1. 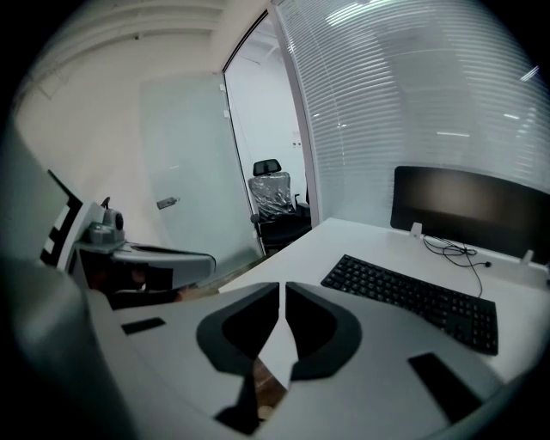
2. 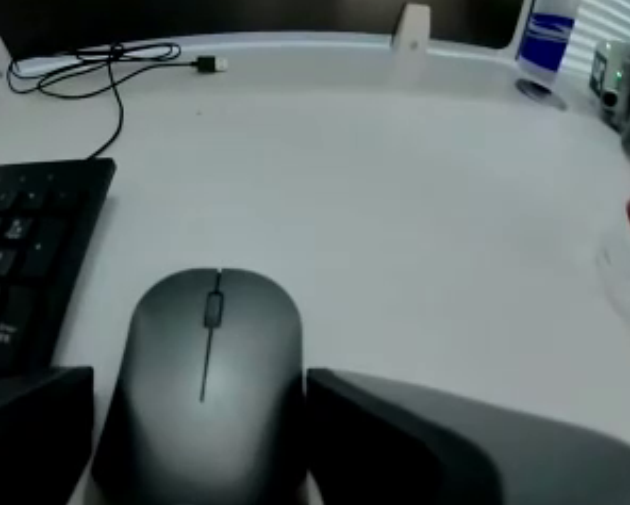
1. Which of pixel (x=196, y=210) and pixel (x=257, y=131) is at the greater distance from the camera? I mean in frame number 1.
Pixel (x=257, y=131)
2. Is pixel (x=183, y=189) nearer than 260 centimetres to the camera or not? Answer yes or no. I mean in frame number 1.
Yes
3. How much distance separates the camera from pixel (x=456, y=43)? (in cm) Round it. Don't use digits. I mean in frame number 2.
Thirty-nine centimetres
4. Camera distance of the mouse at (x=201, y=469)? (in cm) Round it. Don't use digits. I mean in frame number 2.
Seven centimetres
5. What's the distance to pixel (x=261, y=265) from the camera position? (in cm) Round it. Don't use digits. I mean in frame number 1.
Forty-two centimetres
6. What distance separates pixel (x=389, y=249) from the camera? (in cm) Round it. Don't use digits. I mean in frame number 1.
Thirty-four centimetres
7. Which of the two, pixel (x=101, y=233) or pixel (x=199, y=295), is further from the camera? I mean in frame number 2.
Pixel (x=101, y=233)
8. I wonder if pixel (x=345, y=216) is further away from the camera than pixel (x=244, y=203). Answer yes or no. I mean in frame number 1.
No
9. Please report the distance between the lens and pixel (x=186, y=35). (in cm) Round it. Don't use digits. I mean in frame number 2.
Thirty centimetres
